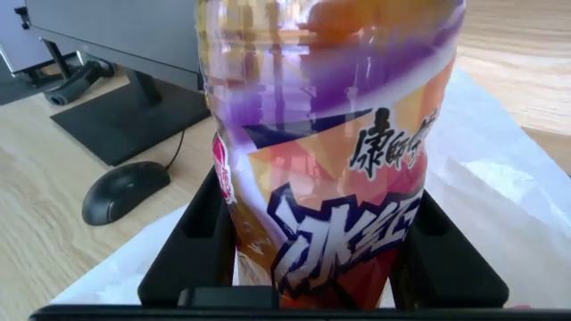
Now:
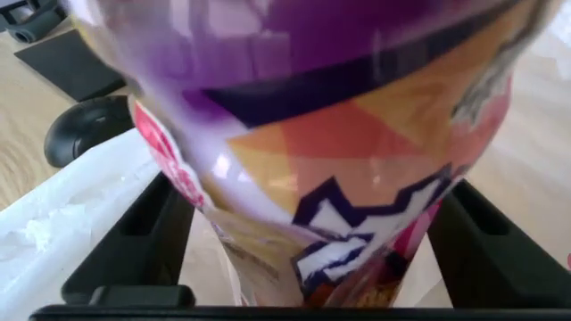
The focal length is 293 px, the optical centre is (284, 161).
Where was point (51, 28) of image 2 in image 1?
[81, 92]
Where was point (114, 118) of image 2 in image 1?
[142, 183]
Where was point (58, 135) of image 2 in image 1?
[95, 198]
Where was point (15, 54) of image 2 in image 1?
[51, 117]
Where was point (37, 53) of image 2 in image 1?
[70, 116]
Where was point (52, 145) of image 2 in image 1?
[89, 207]
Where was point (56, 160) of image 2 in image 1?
[92, 219]
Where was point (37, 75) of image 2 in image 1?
[69, 137]
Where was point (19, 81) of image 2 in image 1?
[54, 142]
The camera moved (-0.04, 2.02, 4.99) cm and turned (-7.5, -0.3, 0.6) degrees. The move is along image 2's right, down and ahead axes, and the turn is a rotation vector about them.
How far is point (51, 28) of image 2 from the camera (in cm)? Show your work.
In image 1: (81, 92)
Lens distortion: small
With the camera's turn undone = (81, 92) rotated by (7.5, 0.3, -0.6) degrees = (74, 53)
Disparity in y = 53 − 28 = 25 px
Pixels from centre = 53 − 161 = -108 px
Depth = (focal length × move down − pixels from centre × move ahead) / disparity = (293 × 2.02 − (-108) × 4.99) / 25 = (591.86 − (-538.92)) / 25 = 1130.78 / 25 = 45.2 cm
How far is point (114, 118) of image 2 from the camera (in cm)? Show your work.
In image 1: (142, 183)
Lens distortion: small
With the camera's turn undone = (142, 183) rotated by (7.5, 0.3, -0.6) degrees = (144, 146)
Disparity in x = 144 − 114 = 30 px
Pixels from centre = 144 − 284 = -140 px
Depth = (focal length × move right − pixels from centre × move ahead) / disparity = (293 × (-0.04) − (-140) × 4.99) / 30 = (-11.72 − (-698.6)) / 30 = 686.88 / 30 = 22.9 cm
